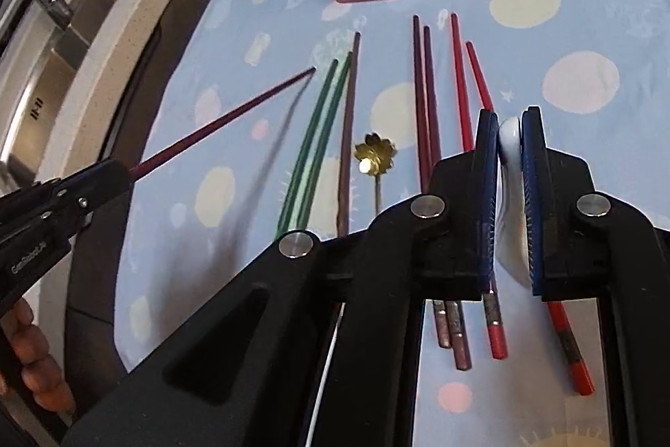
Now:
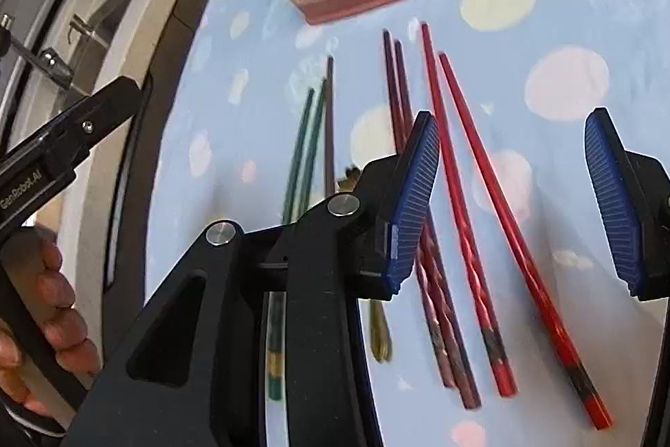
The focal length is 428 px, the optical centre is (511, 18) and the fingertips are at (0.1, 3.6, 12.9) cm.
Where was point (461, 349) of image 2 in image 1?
[459, 310]
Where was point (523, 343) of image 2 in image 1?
[519, 308]
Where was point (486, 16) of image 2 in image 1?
[513, 15]
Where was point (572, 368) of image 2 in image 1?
[563, 333]
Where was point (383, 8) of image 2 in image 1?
out of view
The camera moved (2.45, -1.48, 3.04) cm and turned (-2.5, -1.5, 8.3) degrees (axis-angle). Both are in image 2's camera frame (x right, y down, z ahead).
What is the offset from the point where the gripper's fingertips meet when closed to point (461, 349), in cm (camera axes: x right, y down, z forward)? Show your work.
Match in image 1: (459, 310)
Lens distortion: too large to triangulate
Estimated depth ≈ 16.3 cm
Right of the camera ≈ -2.5 cm
Down from the camera ≈ 16.4 cm
From the fingertips = (right, down, depth) − fingertips = (-2.5, 16.4, 16.3) − (0.1, 3.6, 12.9) = (-2.6, 12.8, 3.4) cm
Would closing now pinch that exact spot? no
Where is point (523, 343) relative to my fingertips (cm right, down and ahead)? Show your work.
Match in image 1: (519, 308)
Lens distortion: too large to triangulate
Estimated depth ≈ 16.0 cm
Right of the camera ≈ 0.6 cm
Down from the camera ≈ 15.5 cm
From the fingertips = (right, down, depth) − fingertips = (0.6, 15.5, 16.0) − (0.1, 3.6, 12.9) = (0.5, 11.9, 3.1) cm
Would closing now pinch that exact spot? no
